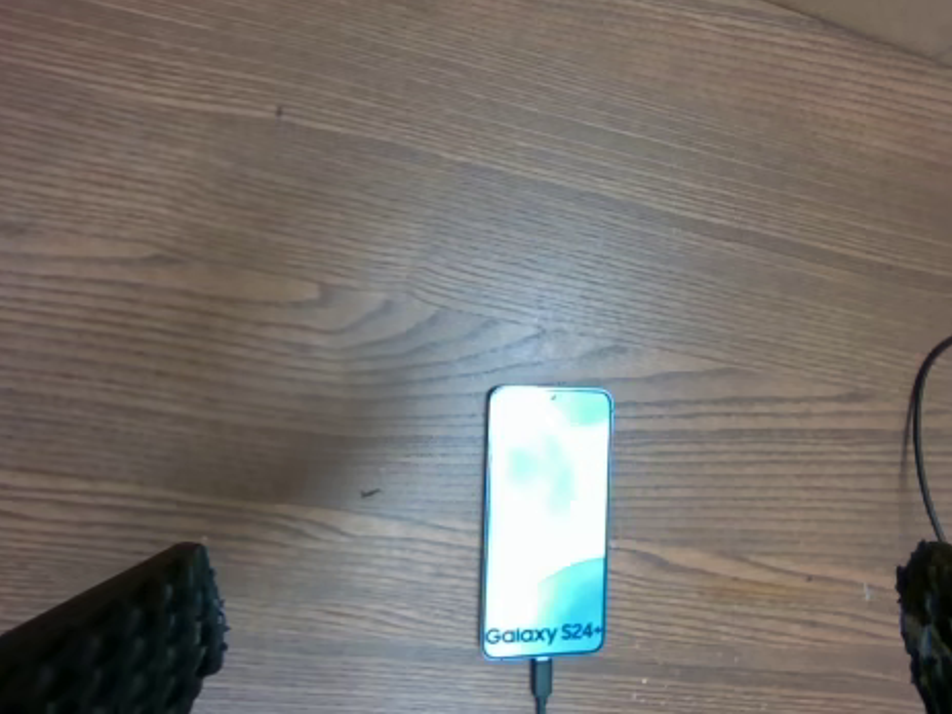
Question: What is the depth value of the phone located at <548, 423>? I need it in metres. Roughly is fine.
Answer: 0.39 metres.

Question: I need the length of the phone located at <548, 423>. I need it in metres. Roughly is fine.
Answer: 0.16 metres.

Question: Planning a pinch grasp: is the phone located at <548, 423> narrower than the 0.05 metres finger gap? Write 1 for yes and 0 for no.
Answer: 0

